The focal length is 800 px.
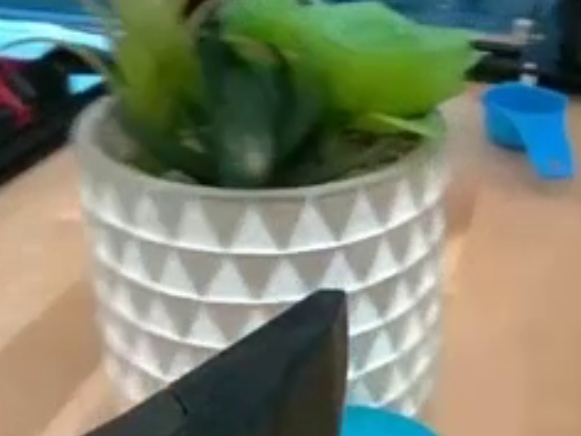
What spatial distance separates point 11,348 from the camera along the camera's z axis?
0.401 m

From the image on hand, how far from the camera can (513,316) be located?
401mm

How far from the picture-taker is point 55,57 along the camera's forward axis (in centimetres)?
237.7

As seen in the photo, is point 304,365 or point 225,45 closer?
point 304,365

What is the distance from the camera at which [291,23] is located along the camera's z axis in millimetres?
263

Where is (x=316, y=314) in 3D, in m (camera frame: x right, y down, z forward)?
(0.004, 0.012, 0.098)

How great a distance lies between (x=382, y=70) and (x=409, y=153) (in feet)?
0.096

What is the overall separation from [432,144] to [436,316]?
81mm

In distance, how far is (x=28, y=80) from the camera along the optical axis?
2.370 metres

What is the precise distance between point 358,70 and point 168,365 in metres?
0.117

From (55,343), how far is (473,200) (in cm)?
26.5

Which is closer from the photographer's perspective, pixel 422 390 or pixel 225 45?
pixel 225 45

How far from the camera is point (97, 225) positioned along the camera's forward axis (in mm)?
278

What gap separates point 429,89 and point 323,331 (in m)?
0.191

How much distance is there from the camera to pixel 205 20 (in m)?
0.266

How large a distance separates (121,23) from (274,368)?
0.658ft

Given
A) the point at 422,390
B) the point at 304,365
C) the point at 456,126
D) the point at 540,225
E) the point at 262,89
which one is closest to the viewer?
the point at 304,365

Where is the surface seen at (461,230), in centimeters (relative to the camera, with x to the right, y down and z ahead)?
(10.5, 0.8, 48.0)

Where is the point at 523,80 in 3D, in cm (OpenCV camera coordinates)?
(21.3, -12.6, 70.3)

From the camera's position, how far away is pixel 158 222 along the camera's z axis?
0.254 metres

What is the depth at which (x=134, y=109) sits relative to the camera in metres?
0.268

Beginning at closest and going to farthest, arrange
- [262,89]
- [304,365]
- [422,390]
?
[304,365] → [262,89] → [422,390]

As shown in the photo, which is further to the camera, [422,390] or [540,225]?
[540,225]
